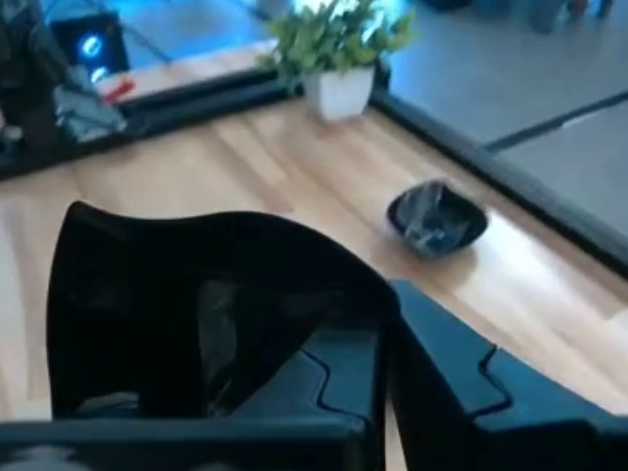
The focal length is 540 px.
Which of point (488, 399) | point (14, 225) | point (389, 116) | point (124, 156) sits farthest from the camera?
point (389, 116)

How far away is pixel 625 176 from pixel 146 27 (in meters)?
2.599

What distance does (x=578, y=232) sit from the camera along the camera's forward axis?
47.6 centimetres

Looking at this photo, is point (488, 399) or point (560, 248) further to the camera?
point (560, 248)

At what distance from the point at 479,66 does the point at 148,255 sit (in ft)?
9.754

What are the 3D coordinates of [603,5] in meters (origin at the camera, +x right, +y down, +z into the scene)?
(1.891, -1.496, 3.384)

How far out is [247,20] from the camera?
320.3cm

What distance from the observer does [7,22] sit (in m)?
0.481

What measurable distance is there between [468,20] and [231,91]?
3082mm

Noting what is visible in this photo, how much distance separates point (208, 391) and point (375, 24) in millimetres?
527

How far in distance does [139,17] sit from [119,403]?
11.611 feet

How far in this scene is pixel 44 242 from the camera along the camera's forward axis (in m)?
0.495

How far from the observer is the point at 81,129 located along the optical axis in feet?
1.946

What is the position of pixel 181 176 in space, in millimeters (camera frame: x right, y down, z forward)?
(-136, -61, 569)

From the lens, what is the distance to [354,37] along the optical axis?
56.4cm

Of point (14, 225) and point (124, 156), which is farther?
point (124, 156)

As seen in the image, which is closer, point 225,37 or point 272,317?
point 272,317

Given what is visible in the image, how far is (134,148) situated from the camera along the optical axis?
2.011ft

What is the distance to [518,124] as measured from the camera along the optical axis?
234.5 cm

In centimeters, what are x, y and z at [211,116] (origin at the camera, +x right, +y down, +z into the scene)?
(-12.1, -14.3, 65.4)

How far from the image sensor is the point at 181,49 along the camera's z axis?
2.877 meters

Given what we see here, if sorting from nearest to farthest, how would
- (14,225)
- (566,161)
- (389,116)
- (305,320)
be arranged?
(305,320)
(14,225)
(389,116)
(566,161)

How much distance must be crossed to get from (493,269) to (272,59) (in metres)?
0.344
